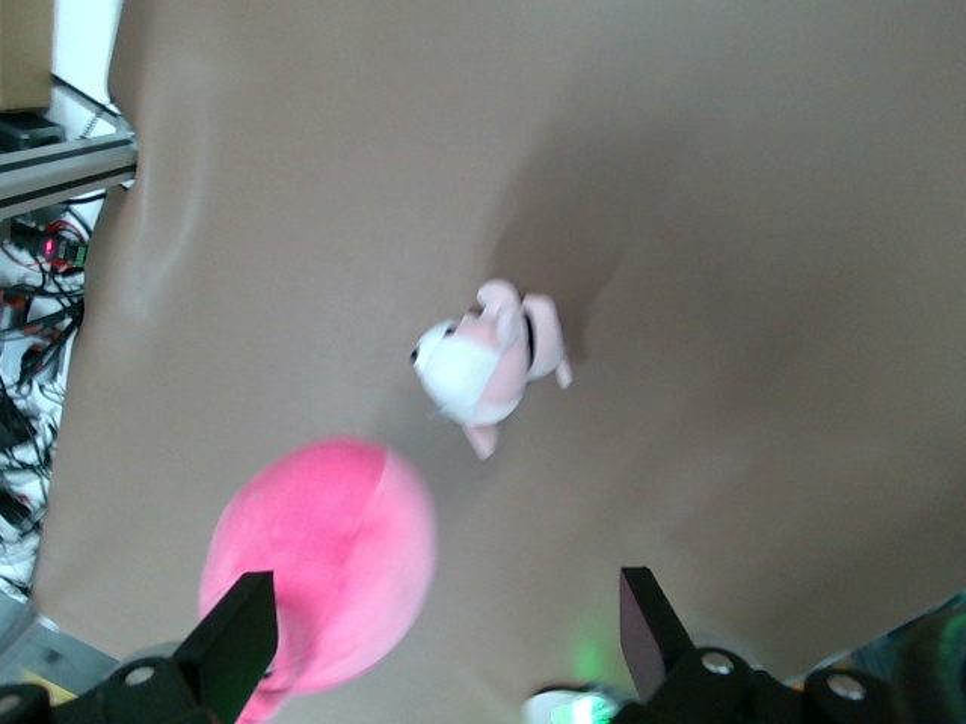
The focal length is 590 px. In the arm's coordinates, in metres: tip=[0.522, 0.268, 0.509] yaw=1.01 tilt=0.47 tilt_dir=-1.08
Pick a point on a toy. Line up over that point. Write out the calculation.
Toy: pixel (474, 362)
Going straight down, the gripper lands at: (591, 180)
Gap right in the image ≈ -0.086 m
Gap up in the image ≈ -0.139 m
Image right, in the arm's axes = (cos(yaw), sin(yaw)) = (cos(1.01), sin(1.01)) = (0.532, 0.847)
Image up, in the arm's axes = (-sin(yaw), cos(yaw)) = (-0.847, 0.532)
Move = gap right × image right + gap up × image up = -0.086 × (0.532, 0.847) + (-0.139) × (-0.847, 0.532) = (0.072, -0.147) m
New position = tip + move = (0.522, 0.268) + (0.072, -0.147) = (0.594, 0.121) m
Length of the move = √(0.072² + (-0.147)²) = 0.164 m
Already lined up (within 0.02 m)? 0.164 ≥ 0.02, so no
